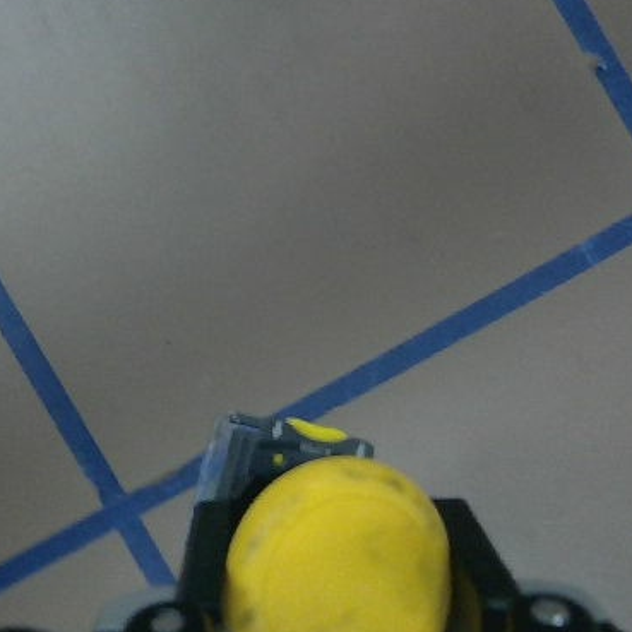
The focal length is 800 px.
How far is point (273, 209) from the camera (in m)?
0.302
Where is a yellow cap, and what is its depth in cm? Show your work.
Pixel: (339, 569)
Opposite edges: (226, 565), (449, 565)
Size in the image = 449 - 226 = 223 px
True size ≈ 3.8 cm
Depth = focal length · true size / size in the image = 800 · 3.8 / 223 = 13.6 cm
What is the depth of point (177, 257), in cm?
30.4
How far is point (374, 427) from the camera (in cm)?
30.3
